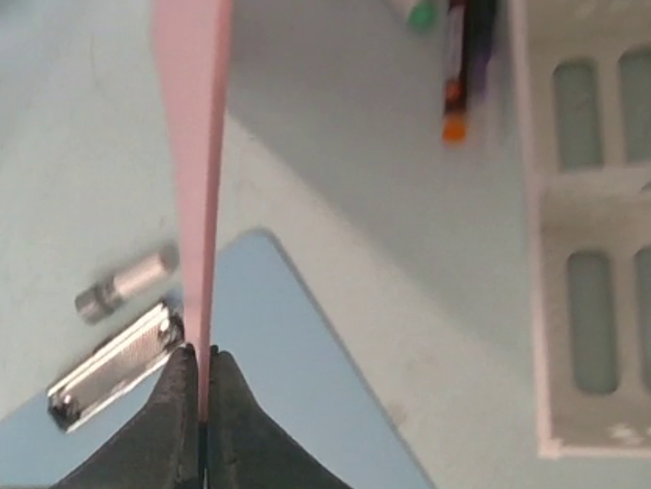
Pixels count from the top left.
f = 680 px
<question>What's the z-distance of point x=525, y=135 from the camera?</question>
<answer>22.2 centimeters</answer>
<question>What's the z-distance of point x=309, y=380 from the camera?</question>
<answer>32.0 centimeters</answer>
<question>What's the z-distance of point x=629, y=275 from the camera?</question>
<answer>29.0 centimeters</answer>
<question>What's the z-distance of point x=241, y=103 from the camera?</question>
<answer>35.3 centimeters</answer>
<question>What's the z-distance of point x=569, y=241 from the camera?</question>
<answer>29.8 centimeters</answer>
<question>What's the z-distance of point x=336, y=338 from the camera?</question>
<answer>32.1 centimeters</answer>
